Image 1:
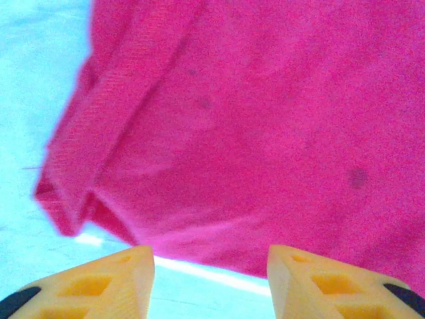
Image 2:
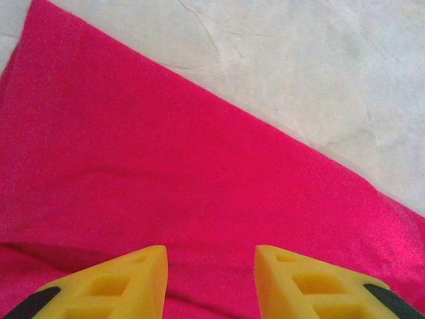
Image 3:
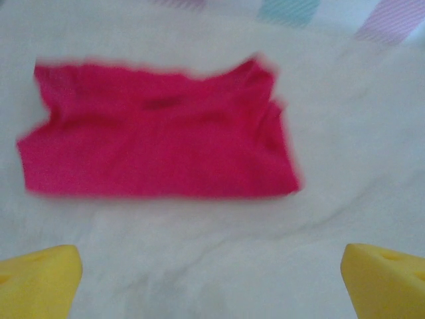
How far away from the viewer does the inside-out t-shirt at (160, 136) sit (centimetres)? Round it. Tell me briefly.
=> Depth: 26 cm.
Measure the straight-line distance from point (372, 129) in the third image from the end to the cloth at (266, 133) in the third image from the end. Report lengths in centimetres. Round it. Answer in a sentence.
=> It's about 7 cm.
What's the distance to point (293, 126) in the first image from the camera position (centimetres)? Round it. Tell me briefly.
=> Looks like 16 cm.
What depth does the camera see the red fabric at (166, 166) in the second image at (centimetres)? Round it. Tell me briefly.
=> About 16 cm from the camera.
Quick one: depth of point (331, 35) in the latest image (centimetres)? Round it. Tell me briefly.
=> Somewhere near 43 cm.
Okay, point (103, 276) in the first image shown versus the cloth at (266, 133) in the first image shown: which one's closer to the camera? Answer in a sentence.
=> Point (103, 276) in the first image shown is closer to the camera.
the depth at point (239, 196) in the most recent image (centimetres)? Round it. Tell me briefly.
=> Depth: 27 cm.
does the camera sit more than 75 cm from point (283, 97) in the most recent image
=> no
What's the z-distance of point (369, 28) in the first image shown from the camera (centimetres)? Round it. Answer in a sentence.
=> It's roughly 16 cm from the lens.
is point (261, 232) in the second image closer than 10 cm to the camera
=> no
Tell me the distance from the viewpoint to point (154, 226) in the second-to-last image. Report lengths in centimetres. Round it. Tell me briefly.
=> Roughly 16 cm from the viewpoint.
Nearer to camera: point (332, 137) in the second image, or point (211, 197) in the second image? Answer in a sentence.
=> The closer one is point (211, 197) in the second image.
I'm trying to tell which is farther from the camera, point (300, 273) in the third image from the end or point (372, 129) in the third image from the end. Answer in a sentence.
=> Point (372, 129) in the third image from the end is the farther one.
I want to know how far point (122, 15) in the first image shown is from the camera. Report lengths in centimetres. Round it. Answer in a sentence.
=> The camera is 14 cm from point (122, 15) in the first image shown.
